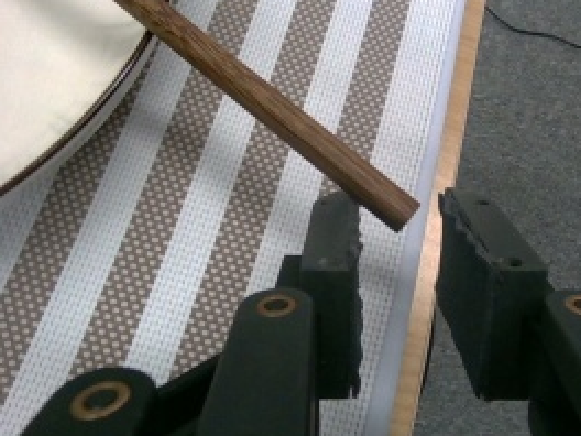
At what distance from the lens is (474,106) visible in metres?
0.84

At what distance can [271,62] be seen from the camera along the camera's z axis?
14.2 centimetres

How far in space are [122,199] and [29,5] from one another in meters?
0.06

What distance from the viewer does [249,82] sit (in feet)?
0.30

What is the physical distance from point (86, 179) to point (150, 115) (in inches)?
0.94

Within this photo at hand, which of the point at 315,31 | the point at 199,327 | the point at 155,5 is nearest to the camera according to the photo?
the point at 155,5

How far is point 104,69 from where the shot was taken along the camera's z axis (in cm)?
12.7

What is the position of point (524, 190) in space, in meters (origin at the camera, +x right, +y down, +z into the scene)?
(0.419, -0.049, 0.803)

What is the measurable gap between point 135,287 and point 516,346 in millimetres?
92

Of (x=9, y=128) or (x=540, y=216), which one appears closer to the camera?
(x=9, y=128)

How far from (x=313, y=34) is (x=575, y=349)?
117 millimetres

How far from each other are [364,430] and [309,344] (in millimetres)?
66

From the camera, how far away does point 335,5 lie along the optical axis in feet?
0.48

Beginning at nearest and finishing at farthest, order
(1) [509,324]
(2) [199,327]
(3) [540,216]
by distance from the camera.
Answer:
(1) [509,324] → (2) [199,327] → (3) [540,216]

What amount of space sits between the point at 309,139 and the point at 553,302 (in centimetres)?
4.9

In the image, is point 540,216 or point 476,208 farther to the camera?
point 540,216

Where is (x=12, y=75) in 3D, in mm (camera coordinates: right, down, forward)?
(-71, -37, 133)

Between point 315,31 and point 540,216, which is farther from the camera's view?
point 540,216

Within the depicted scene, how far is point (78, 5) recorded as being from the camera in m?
0.14

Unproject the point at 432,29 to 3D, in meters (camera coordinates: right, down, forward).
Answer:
(0.045, -0.059, 0.144)

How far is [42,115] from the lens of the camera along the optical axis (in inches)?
5.04

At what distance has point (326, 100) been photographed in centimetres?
13.8

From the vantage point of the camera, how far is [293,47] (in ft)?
0.47
